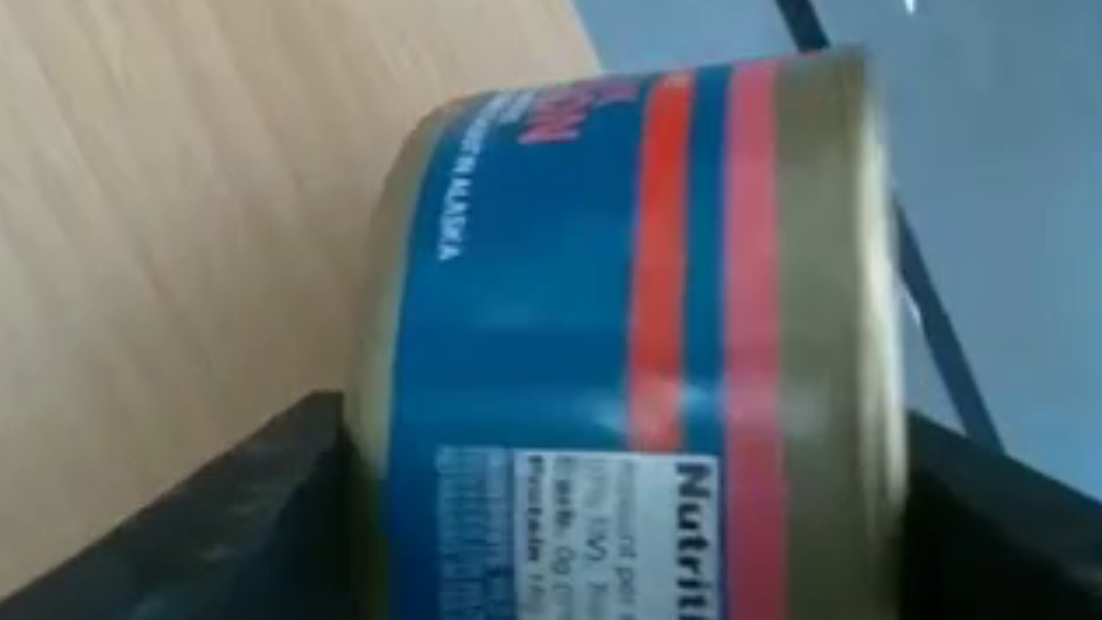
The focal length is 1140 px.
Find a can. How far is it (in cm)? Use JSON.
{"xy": [631, 422], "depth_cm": 8.5}
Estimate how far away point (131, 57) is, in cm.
14.4
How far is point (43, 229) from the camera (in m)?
0.135
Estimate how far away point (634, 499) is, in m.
0.085
